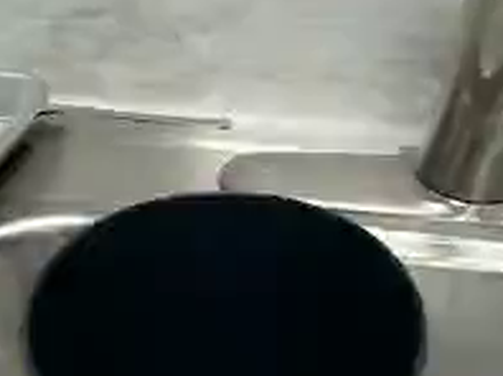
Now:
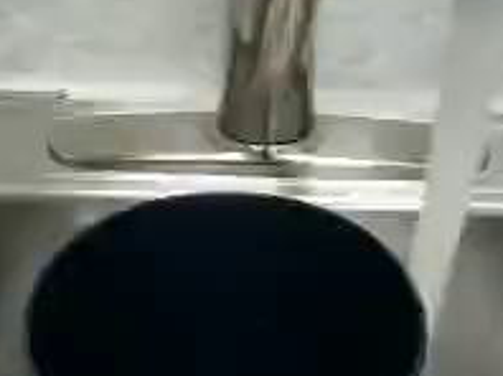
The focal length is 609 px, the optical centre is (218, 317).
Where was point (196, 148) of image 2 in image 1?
[390, 198]
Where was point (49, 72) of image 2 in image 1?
[214, 98]
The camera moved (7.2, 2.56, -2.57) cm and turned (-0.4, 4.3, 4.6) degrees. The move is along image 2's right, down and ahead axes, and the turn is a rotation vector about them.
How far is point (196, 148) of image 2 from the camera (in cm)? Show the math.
In image 1: (390, 198)
Lens distortion: small
Corrected for the turn = (390, 198) rotated by (0.4, -4.3, -4.6) degrees = (332, 184)
Shift in x = 332 - 196 = 136 px
Pixels from centre = 332 - 218 = 114 px
Depth = (focal length * move right - pixels from centre * move ahead) / shift = (609 * 7.2 - 114 * (-2.57)) / 136 = (4384.8 - (-292.98)) / 136 = 4677.78 / 136 = 34.4 cm
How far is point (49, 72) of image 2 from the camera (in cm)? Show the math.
In image 1: (214, 98)
Lens distortion: small
Corrected for the turn = (214, 98) rotated by (0.4, -4.3, -4.6) degrees = (150, 95)
Shift in x = 150 - 49 = 101 px
Pixels from centre = 150 - 218 = -68 px
Depth = (focal length * move right - pixels from centre * move ahead) / shift = (609 * 7.2 - (-68) * (-2.57)) / 101 = (4384.8 - 174.76) / 101 = 4210.04 / 101 = 41.7 cm
